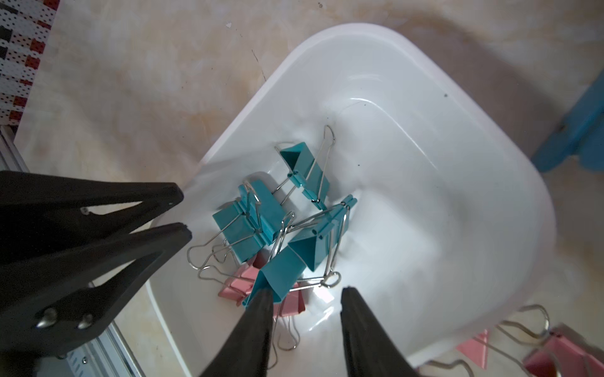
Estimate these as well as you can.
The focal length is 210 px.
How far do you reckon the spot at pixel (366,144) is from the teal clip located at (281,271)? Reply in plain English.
My estimate is 0.115 meters.

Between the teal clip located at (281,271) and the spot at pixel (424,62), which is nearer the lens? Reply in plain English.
I'd say the spot at pixel (424,62).

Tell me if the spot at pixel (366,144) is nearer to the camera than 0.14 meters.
no

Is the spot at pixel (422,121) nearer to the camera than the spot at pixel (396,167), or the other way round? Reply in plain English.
Closer: the spot at pixel (422,121)

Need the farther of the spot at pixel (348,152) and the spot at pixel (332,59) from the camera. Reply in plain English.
The spot at pixel (348,152) is deeper.

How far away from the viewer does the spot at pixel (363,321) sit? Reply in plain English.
Somewhere near 0.073 meters.

